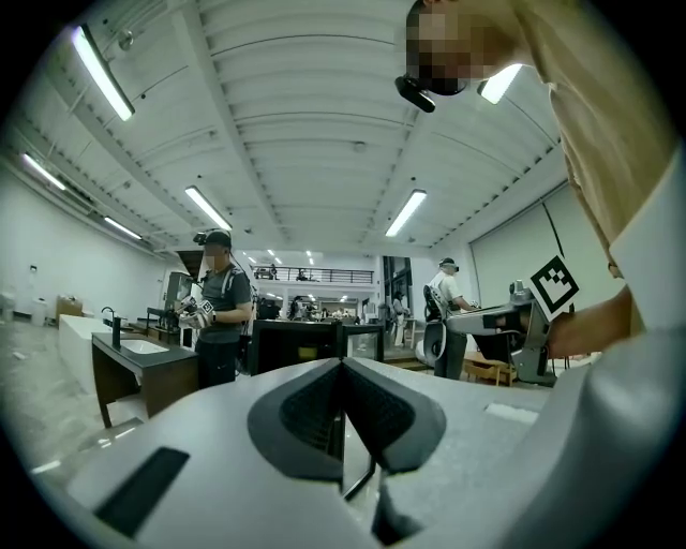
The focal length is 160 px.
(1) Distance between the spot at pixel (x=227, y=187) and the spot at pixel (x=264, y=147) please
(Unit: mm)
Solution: about 1057mm
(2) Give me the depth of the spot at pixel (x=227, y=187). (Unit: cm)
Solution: about 208.8cm
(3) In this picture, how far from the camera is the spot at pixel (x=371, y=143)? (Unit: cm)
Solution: about 153.1cm
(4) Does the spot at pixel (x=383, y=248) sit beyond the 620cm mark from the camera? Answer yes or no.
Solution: no
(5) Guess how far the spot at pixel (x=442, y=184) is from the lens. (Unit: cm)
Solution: about 202.5cm
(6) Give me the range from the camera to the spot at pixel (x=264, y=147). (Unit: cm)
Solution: about 153.9cm
